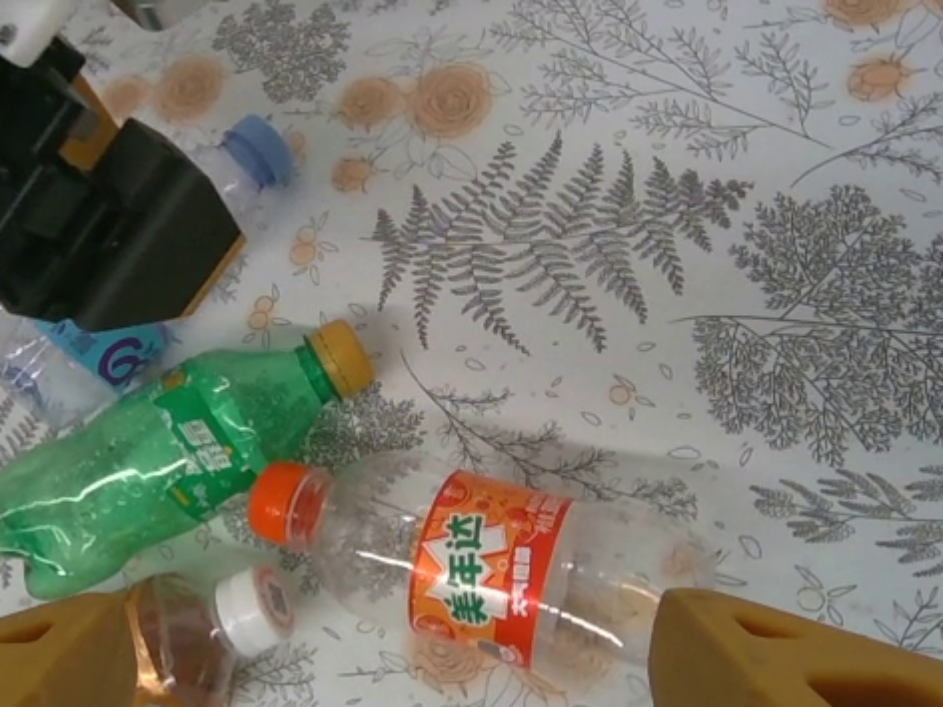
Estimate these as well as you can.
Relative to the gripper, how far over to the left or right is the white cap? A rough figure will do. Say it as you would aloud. Left by two inches
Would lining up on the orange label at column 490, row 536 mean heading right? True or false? True
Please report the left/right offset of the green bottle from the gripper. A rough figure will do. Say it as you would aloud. Left by four inches
